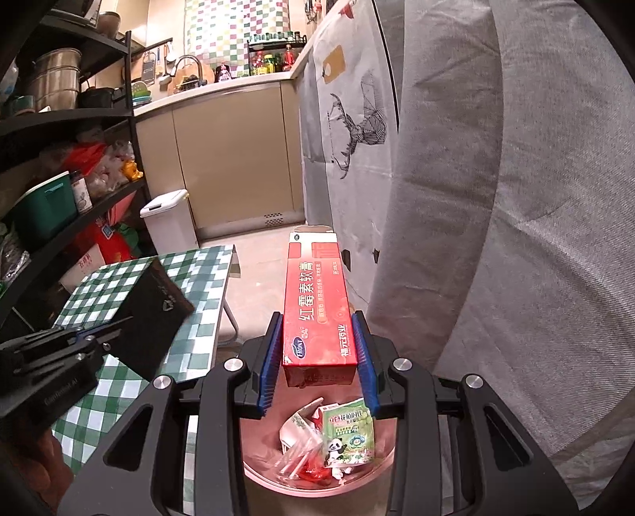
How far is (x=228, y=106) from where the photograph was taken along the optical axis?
3.088ft

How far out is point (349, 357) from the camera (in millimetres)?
100

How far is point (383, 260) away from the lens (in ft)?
0.937

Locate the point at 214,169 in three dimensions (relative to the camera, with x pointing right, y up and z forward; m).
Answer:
(-0.519, 0.455, 1.089)

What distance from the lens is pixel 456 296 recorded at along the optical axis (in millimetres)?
230

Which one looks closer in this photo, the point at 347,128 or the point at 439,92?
the point at 439,92

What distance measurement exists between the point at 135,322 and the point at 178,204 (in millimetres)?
990

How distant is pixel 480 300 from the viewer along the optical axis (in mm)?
199

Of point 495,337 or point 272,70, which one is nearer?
point 495,337

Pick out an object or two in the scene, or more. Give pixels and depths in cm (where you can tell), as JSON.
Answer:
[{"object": "green panda packet", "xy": [349, 437], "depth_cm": 33.1}, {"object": "pink bin", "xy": [258, 468]}, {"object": "white pedal bin", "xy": [171, 222], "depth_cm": 92.7}, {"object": "long red carton", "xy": [316, 302], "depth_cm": 12.5}]

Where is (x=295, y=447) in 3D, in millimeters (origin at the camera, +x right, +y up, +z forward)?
(-40, -339, 345)

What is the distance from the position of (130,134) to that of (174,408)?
4.419ft

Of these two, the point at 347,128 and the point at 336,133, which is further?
the point at 336,133

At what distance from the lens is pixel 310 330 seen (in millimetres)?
112

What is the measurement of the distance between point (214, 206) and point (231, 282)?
47.3cm

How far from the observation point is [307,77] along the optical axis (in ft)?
1.909

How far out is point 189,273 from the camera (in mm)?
455

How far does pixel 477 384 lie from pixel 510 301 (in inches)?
5.72
